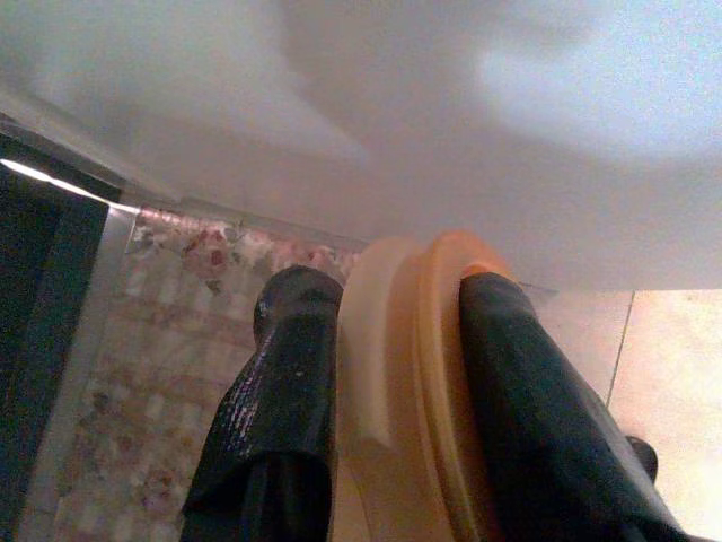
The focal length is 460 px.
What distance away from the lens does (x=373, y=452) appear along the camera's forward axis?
64mm

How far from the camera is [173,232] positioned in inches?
25.91

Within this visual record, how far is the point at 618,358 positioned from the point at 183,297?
2.045 ft

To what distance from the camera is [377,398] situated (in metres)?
0.066

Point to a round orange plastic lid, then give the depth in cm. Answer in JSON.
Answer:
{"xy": [423, 385], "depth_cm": 6.6}

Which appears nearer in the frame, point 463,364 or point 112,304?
point 463,364

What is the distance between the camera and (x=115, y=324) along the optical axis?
2.149 ft

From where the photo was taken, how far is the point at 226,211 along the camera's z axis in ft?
2.157

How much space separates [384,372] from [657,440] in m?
0.721

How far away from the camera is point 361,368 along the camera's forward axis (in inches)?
2.74

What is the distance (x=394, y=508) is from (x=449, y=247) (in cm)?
5.0

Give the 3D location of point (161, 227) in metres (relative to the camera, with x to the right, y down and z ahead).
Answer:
(-0.295, -0.060, 0.658)

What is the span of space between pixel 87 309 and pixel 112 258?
8.4cm

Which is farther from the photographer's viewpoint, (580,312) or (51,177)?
(580,312)

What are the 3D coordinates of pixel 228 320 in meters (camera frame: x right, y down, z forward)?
(-0.196, 0.073, 0.653)

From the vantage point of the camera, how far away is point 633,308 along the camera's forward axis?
0.637m

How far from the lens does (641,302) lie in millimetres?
638

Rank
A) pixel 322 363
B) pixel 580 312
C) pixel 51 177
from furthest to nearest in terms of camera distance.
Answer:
pixel 580 312 > pixel 51 177 > pixel 322 363
